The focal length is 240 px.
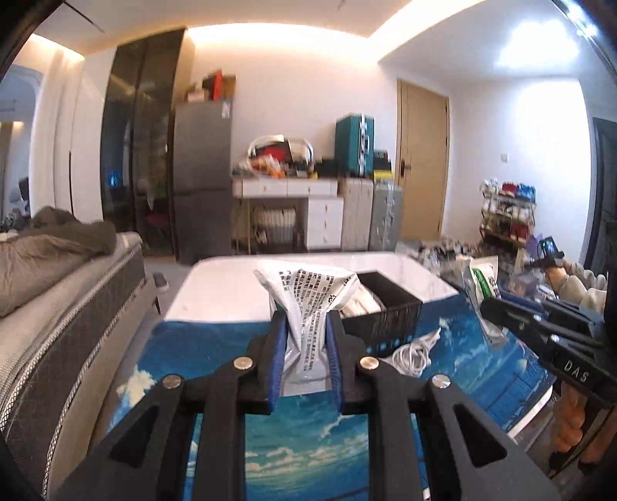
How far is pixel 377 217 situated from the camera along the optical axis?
2161mm

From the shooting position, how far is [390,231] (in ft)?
7.365

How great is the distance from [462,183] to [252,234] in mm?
2708

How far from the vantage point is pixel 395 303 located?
29.8 centimetres

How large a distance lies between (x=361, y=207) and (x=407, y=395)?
2.150 m

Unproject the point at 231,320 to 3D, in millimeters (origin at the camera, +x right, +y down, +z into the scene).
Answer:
(-111, 95, 333)

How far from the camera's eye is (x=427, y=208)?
111.66 inches

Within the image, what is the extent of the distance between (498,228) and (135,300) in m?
3.041

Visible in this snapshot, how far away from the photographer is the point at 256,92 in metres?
1.878

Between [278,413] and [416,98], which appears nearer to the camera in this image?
[278,413]

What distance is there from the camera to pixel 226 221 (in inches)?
72.34

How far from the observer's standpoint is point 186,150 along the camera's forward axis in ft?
5.029

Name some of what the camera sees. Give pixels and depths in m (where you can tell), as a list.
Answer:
- black crate (390, 308)
- silver printed pouch (309, 305): 0.124 m
- coiled white cable (413, 351)
- blue sky-print mat (309, 443): 0.161 m
- white desk (228, 289): 0.421 m

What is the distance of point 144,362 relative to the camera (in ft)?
0.724

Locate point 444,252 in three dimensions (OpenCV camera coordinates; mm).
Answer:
(1471, -46, 2223)

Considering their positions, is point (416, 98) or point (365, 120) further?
point (416, 98)

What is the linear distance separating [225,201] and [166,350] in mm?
1686

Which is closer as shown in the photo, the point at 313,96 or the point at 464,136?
the point at 313,96
